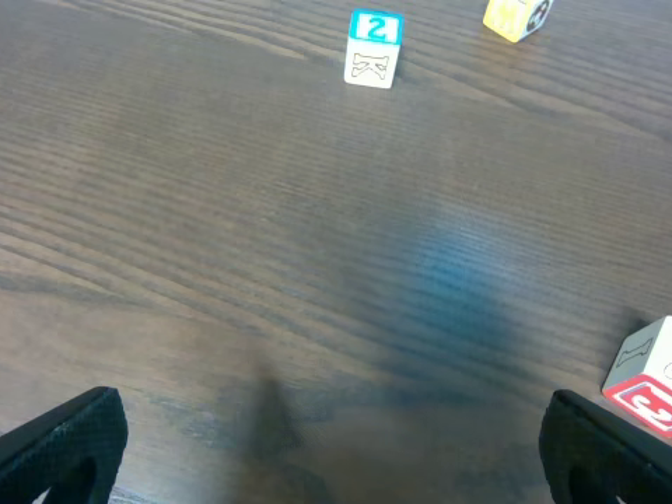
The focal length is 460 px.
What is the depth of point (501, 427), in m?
0.180
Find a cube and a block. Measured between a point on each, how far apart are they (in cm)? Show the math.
Cube: at (504, 20), depth ≈ 30.3 cm
Block: at (669, 384), depth ≈ 16.2 cm
Gap across the image ≈ 20.4 cm
Depth gap = 30.3 − 16.2 = 14.1 cm
Straight-line distance = √(gap across the image² + depth gap²) = √(20.4² + 14.1²) = 24.8 cm
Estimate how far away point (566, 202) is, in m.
0.241
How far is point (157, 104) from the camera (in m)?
0.258
